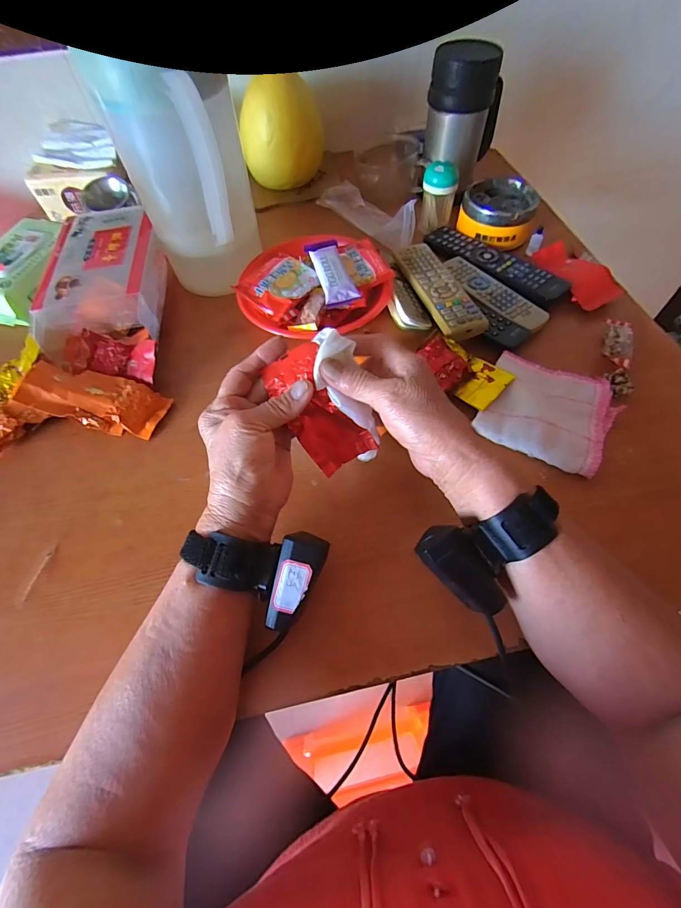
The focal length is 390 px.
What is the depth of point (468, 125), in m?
0.531
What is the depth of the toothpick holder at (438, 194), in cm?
56.1
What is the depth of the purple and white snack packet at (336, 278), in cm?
47.0
